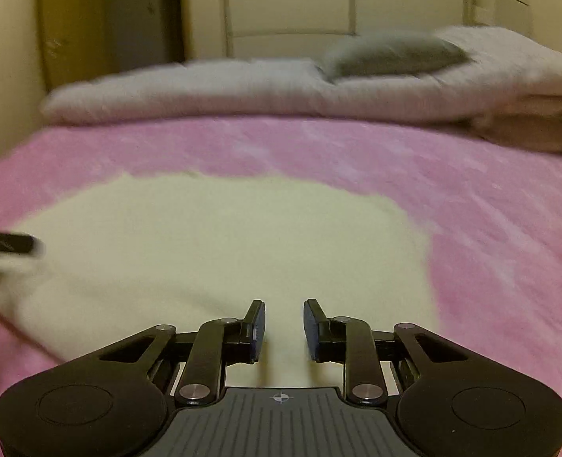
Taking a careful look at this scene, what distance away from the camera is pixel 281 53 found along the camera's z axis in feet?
5.70

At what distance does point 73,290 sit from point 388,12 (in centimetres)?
210.3

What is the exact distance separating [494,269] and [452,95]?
41.0 centimetres

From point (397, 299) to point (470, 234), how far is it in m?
0.17

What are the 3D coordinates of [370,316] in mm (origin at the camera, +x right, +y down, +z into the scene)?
(55, 53, 168)

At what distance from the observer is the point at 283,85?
0.60 meters

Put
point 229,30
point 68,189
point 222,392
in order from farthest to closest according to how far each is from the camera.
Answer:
point 229,30
point 68,189
point 222,392

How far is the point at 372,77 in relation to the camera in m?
0.55

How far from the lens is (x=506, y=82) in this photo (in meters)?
0.40

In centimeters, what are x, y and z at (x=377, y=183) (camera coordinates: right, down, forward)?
(12.8, -6.0, 37.3)

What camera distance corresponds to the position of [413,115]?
53.0 centimetres

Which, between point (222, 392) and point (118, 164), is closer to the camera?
point (222, 392)

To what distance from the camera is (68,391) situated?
0.149 ft

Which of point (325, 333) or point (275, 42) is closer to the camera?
point (325, 333)

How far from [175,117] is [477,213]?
70.7 centimetres

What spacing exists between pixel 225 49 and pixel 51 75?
1.17 m

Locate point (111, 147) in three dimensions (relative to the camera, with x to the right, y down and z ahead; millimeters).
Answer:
(-394, -192, 585)

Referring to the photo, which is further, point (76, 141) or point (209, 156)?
point (76, 141)

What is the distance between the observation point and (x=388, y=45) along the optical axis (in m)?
0.54

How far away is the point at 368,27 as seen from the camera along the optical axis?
60.49 inches

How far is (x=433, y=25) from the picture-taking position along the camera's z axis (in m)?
1.40

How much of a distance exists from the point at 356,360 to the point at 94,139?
84.0 centimetres

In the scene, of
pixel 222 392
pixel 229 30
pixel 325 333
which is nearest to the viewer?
pixel 222 392
